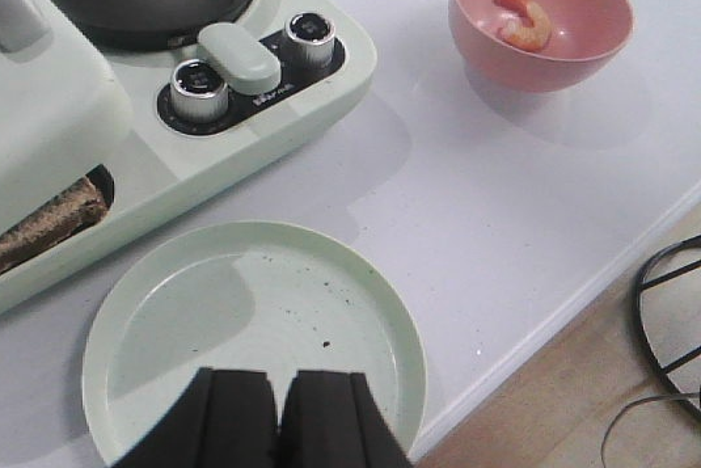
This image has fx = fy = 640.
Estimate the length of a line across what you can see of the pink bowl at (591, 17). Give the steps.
Real span ≈ 12.2 cm
Edge pixels: (454, 38), (628, 38)
Span in the image = 628 - 454 = 174 px
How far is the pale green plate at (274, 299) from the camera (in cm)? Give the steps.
Real span ≈ 18.2 cm
Edge pixels: (87, 346), (416, 331)
Span in the image = √((416 - 87)² + (346 - 331)²) = 329 px
Distance = focal length · real span / span in the image = 640 · 18.2 / 329 = 35.4 cm
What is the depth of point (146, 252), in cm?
40.0
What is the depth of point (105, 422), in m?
0.334
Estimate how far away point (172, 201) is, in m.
0.366
